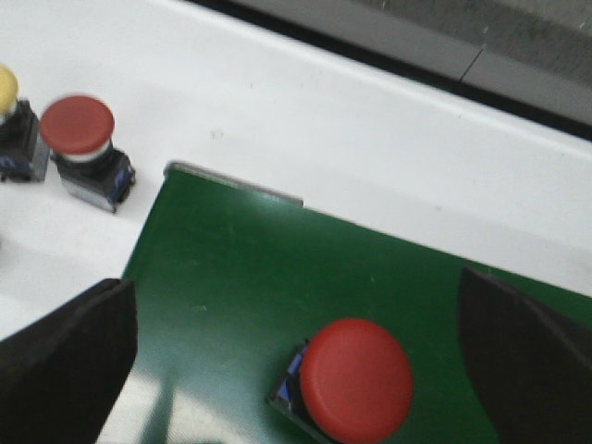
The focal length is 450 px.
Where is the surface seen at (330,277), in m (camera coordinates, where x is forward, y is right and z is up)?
(0.242, 0.018, -0.041)

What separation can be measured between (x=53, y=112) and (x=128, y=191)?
73mm

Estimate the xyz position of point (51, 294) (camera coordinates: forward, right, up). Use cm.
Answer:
(28.1, -15.1, -5.7)

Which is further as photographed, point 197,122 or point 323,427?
point 197,122

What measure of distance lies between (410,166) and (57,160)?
0.833 feet

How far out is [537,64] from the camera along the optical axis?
0.362m

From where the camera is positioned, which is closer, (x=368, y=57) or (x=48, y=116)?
(x=48, y=116)

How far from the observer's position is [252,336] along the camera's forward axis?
0.223m

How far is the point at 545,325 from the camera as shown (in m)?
0.081

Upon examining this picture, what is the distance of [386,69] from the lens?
0.414m

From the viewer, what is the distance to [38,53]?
35.8 centimetres

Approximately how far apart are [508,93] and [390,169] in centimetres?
13.9

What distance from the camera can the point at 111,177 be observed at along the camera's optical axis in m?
0.285

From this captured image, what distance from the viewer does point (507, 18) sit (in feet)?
1.089

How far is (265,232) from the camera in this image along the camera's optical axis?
0.810ft

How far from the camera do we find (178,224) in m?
0.242

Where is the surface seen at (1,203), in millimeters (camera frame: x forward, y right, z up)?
(302, -195, -1)

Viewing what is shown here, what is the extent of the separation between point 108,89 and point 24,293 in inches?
6.41

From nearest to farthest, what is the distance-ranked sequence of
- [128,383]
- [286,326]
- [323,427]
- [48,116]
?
[323,427], [128,383], [286,326], [48,116]

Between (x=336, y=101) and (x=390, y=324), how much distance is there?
0.692 feet

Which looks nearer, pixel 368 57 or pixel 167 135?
pixel 167 135

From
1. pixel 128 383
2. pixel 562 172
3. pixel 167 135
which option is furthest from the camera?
pixel 562 172

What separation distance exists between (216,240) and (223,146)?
12.3cm
